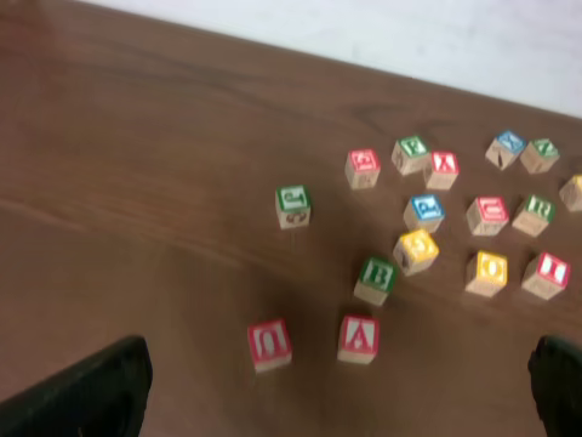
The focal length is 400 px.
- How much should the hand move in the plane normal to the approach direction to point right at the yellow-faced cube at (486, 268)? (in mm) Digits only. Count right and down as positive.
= (144, 137)
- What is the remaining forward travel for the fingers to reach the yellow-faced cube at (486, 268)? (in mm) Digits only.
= 248
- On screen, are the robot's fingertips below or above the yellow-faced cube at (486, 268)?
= below
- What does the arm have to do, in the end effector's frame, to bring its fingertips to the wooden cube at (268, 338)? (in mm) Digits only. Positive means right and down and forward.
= (-55, 154, 172)
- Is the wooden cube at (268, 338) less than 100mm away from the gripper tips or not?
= no
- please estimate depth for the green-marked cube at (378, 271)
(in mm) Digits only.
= 362
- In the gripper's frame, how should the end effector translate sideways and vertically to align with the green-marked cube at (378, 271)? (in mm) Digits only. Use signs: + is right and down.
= (38, 130)
